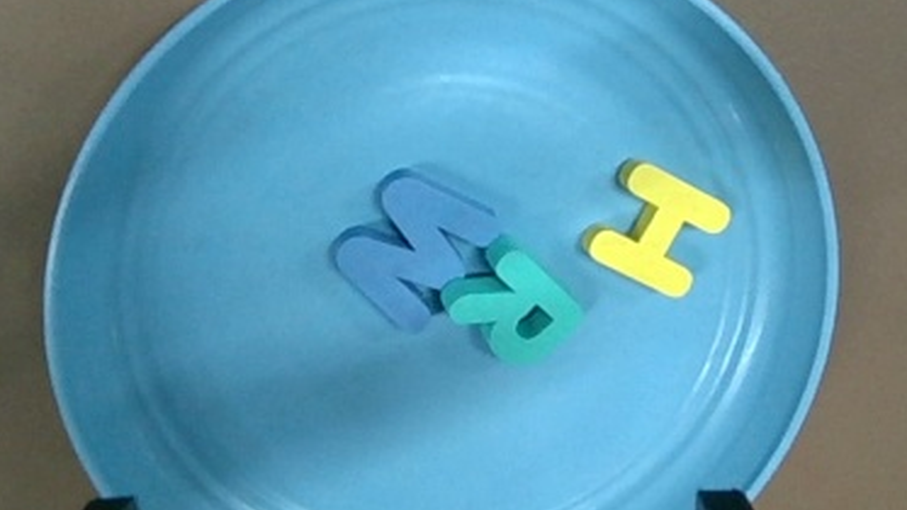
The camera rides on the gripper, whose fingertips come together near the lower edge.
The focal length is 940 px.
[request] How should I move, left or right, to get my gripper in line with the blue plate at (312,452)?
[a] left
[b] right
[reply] a
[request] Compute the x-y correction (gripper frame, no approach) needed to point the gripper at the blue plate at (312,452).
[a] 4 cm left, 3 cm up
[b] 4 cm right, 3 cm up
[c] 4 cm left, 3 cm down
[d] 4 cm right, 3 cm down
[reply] c
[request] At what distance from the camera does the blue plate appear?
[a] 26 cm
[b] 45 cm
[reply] a
